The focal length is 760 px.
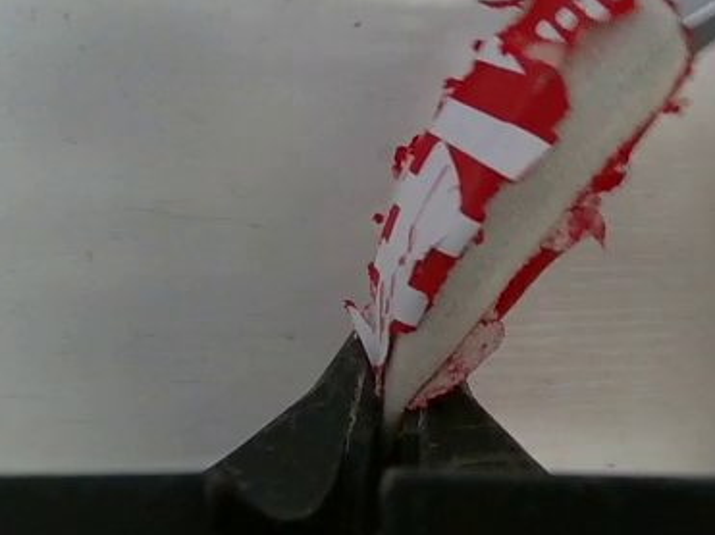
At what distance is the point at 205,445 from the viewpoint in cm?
16.8

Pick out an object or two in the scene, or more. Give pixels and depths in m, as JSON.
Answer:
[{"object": "peeling padding", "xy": [525, 152], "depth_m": 0.084}]

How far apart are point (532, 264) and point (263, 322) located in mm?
80

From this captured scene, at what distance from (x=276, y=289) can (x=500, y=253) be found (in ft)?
0.251

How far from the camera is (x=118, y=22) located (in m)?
0.143

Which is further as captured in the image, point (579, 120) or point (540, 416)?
point (540, 416)

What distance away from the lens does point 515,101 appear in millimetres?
85

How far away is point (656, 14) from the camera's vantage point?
7.9cm

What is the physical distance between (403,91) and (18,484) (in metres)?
0.122

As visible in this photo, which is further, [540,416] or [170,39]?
[540,416]

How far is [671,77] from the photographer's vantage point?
3.12 inches

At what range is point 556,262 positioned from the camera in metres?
0.158

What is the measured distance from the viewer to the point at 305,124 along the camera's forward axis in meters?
0.149

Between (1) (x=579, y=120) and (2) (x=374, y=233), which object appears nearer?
(1) (x=579, y=120)

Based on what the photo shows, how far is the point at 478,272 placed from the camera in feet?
0.299

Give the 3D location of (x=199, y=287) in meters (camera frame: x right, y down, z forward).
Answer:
(-0.032, 0.004, 0.158)

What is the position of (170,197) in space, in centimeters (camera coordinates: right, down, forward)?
(-3.6, -1.4, 15.2)
